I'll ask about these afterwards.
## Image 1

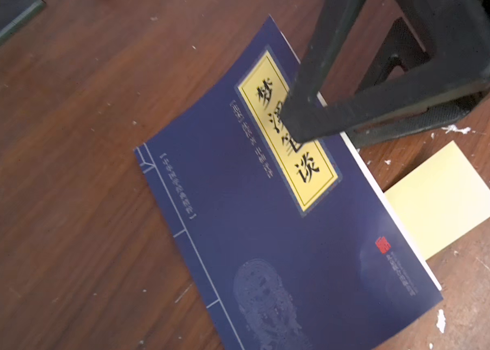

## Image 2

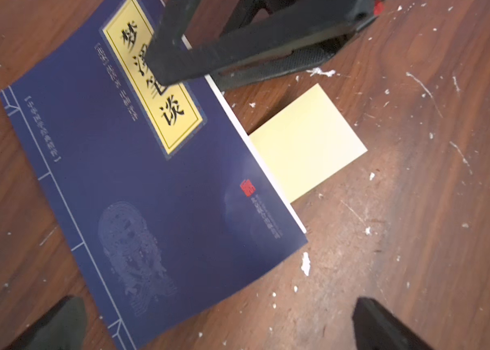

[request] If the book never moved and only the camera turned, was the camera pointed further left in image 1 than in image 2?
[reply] yes
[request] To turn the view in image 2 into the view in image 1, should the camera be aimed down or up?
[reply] up
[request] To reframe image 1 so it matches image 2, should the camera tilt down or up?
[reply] down
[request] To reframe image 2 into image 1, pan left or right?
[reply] left
